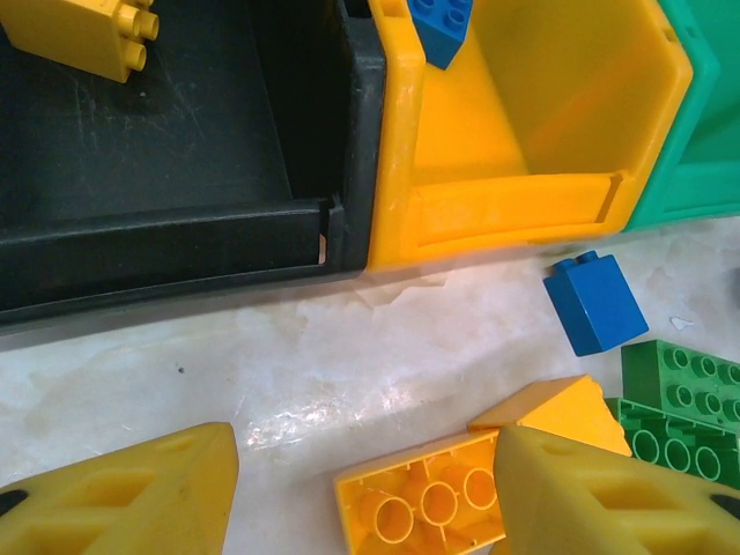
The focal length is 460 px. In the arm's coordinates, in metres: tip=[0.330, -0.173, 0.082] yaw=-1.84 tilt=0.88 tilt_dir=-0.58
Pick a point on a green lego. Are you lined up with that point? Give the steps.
Green lego: at (679, 380)
Spot straight below the gripper: (294, 451)
Gap right in the image ≈ 0.162 m
Gap up in the image ≈ 0.030 m
Image right, in the arm's axes = (cos(yaw), sin(yaw)) = (cos(-1.84), sin(-1.84)) = (-0.266, -0.964)
Image up, in the arm's axes = (-sin(yaw), cos(yaw)) = (0.964, -0.266)
Move = gap right · image right + gap up · image up = 0.162 · (-0.266, -0.964) + 0.030 · (0.964, -0.266) = (-0.014, -0.164) m
New position = tip + move = (0.330, -0.173) + (-0.014, -0.164) = (0.316, -0.337) m
Length of the move = √((-0.014)² + (-0.164)²) = 0.165 m
Lined up (within 0.02 m)? 0.165 ≥ 0.02, so no
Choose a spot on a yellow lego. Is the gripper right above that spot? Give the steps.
Yellow lego: at (96, 37)
Spot straight below the gripper: (294, 451)
Gap right in the image ≈ -0.083 m
Gap up in the image ≈ 0.131 m
Image right, in the arm's axes = (cos(yaw), sin(yaw)) = (cos(-1.84), sin(-1.84)) = (-0.266, -0.964)
Image up, in the arm's axes = (-sin(yaw), cos(yaw)) = (0.964, -0.266)
Move = gap right · image right + gap up · image up = -0.083 · (-0.266, -0.964) + 0.131 · (0.964, -0.266) = (0.148, 0.045) m
New position = tip + move = (0.330, -0.173) + (0.148, 0.045) = (0.478, -0.128) m
Length of the move = √(0.148² + 0.045²) = 0.155 m
Lined up (within 0.02 m)? 0.155 ≥ 0.02, so no
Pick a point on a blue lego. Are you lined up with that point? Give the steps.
Blue lego: at (599, 315)
Spot straight below the gripper: (294, 451)
Gap right in the image ≈ 0.126 m
Gap up in the image ≈ 0.057 m
Image right, in the arm's axes = (cos(yaw), sin(yaw)) = (cos(-1.84), sin(-1.84)) = (-0.266, -0.964)
Image up, in the arm's axes = (-sin(yaw), cos(yaw)) = (0.964, -0.266)
Move = gap right · image right + gap up · image up = 0.126 · (-0.266, -0.964) + 0.057 · (0.964, -0.266) = (0.021, -0.137) m
New position = tip + move = (0.330, -0.173) + (0.021, -0.137) = (0.351, -0.310) m
Length of the move = √(0.021² + (-0.137)²) = 0.139 m
Lined up (within 0.02 m)? 0.139 ≥ 0.02, so no
